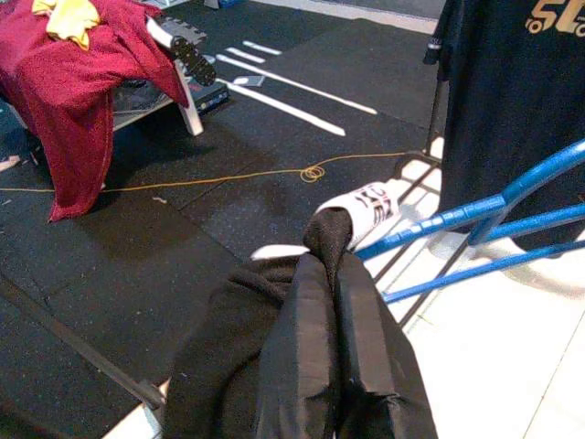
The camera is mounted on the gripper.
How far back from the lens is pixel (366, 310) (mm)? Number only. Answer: 73
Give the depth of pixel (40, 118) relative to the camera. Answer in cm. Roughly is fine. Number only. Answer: 105
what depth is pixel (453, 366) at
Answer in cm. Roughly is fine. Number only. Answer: 81
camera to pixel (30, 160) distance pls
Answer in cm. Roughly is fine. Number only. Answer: 148
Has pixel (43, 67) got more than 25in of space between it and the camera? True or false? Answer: True.
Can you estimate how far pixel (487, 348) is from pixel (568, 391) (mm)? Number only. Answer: 158
